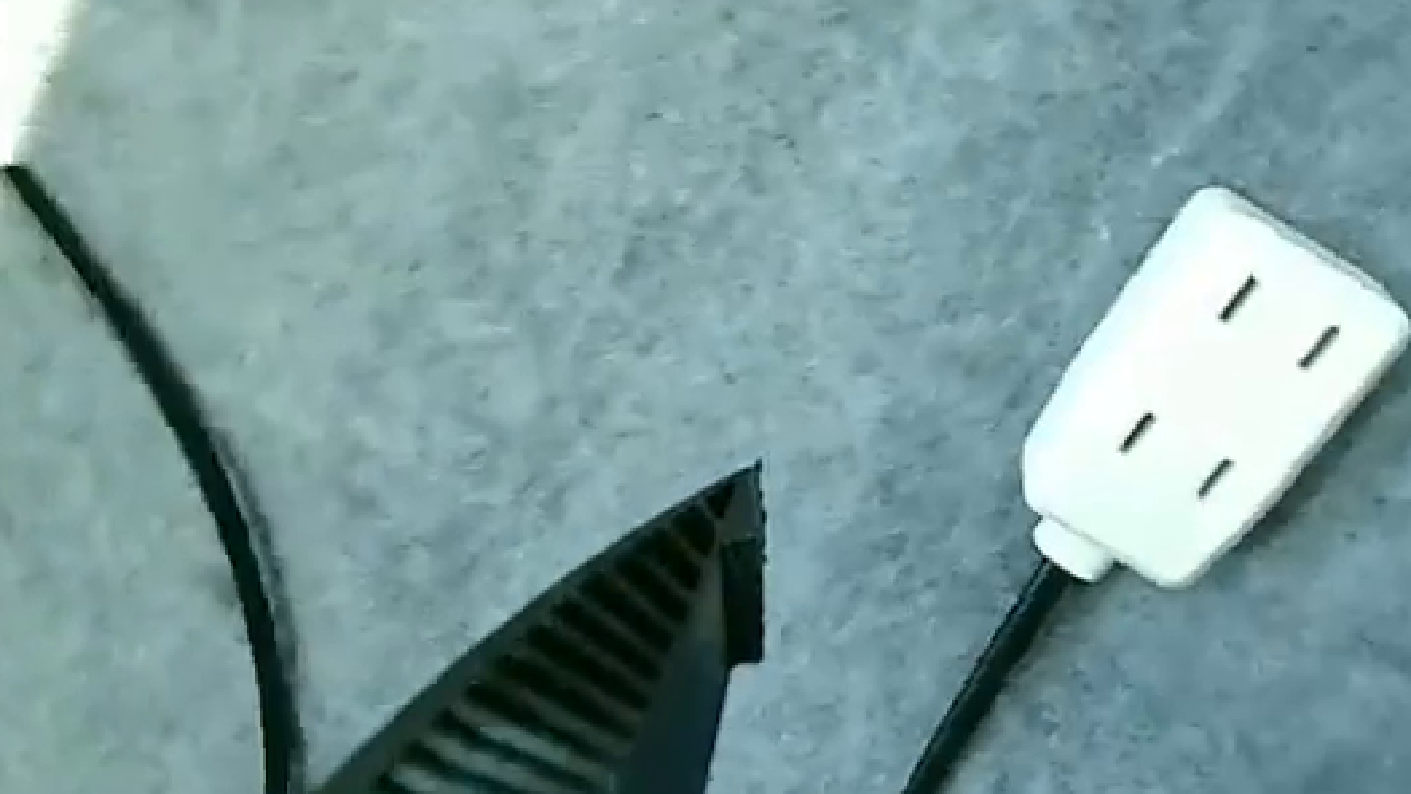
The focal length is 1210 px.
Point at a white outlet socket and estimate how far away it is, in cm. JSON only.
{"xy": [1219, 384], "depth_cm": 15.4}
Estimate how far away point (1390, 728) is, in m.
0.183
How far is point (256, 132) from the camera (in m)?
0.191
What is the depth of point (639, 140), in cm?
17.9
